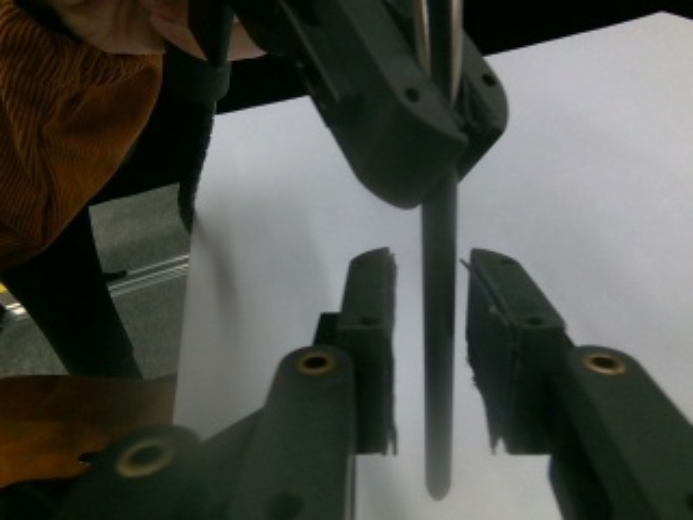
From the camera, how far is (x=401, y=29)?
9.1cm

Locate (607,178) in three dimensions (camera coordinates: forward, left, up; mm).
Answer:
(292, -171, 53)

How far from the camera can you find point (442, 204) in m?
0.090

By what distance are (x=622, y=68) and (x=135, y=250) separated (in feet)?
4.519

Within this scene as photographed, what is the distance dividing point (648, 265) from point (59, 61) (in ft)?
0.959

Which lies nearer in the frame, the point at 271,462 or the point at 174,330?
the point at 271,462

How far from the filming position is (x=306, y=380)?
69mm

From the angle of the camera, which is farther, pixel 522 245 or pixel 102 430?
pixel 102 430

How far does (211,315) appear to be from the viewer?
273mm

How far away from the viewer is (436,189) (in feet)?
0.292

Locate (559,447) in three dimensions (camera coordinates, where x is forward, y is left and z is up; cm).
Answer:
(6.6, -3.1, -2.8)

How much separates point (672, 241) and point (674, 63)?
242 millimetres

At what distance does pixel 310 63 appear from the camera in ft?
0.311

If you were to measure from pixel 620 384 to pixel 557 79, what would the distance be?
0.417 metres

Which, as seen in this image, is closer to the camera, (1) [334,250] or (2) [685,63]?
(1) [334,250]

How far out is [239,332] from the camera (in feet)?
0.849

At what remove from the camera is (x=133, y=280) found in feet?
4.409
